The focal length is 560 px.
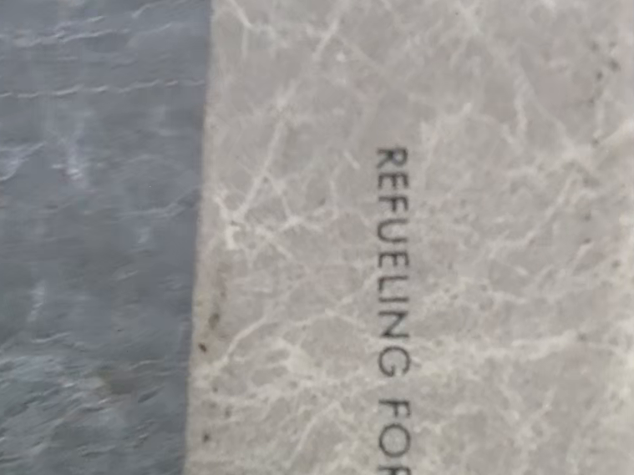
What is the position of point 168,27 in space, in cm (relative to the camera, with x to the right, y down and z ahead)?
(-4.7, -6.3, 21.3)

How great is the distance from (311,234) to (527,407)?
0.126ft

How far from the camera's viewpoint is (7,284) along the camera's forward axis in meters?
0.18

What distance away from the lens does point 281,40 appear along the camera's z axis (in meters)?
0.09

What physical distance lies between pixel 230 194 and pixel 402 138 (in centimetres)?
2.7

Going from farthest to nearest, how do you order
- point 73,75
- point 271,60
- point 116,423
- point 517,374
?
point 73,75, point 116,423, point 271,60, point 517,374

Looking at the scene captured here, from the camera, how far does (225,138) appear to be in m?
0.09

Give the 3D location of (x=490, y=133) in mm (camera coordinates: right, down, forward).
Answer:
(26, -14, 82)

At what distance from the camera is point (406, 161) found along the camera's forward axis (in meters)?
0.08

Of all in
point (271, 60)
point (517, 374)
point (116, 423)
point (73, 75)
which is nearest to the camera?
point (517, 374)

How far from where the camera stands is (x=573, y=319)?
7.2 cm

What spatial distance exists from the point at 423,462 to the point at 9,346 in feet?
0.48

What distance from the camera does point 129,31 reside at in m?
0.21

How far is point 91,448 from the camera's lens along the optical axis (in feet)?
0.55

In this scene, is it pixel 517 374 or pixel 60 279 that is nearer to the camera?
pixel 517 374

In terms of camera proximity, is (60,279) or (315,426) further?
(60,279)

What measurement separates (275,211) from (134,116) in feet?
0.43

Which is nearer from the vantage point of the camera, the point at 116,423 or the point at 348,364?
the point at 348,364

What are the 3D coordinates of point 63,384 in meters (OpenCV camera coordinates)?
(-0.073, 0.042, 0.174)

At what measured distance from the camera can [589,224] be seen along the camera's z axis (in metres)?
0.07

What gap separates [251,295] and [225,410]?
0.02 meters

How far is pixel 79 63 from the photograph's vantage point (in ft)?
0.68
